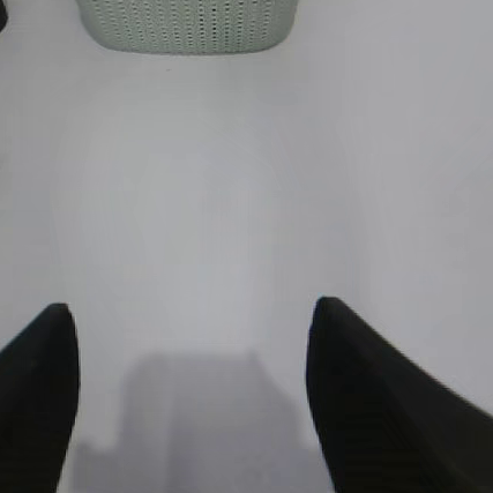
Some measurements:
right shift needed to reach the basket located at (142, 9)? no
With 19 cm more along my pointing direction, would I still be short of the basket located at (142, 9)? yes
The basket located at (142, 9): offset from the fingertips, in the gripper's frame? 3.4 cm to the left, 4.1 cm up and 39.2 cm forward
